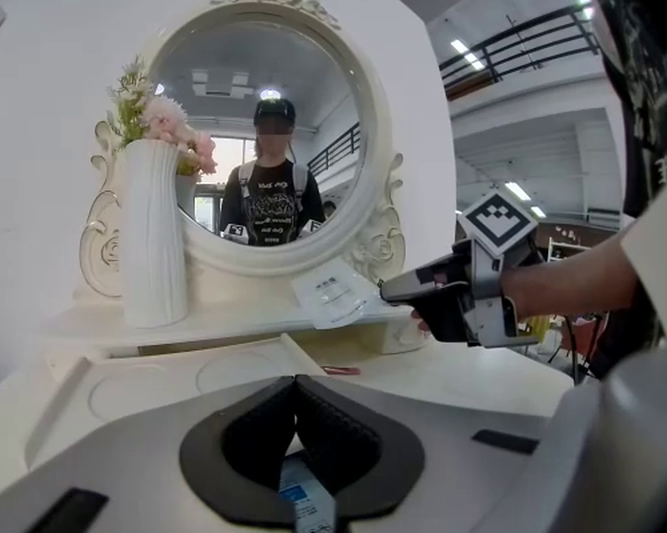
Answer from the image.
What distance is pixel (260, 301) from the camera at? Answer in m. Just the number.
0.333
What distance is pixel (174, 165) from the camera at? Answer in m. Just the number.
0.196
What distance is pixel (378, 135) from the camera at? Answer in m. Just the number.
0.411
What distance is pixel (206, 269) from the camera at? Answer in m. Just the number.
0.291
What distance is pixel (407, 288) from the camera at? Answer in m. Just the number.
0.240
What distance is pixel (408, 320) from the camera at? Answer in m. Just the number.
0.363
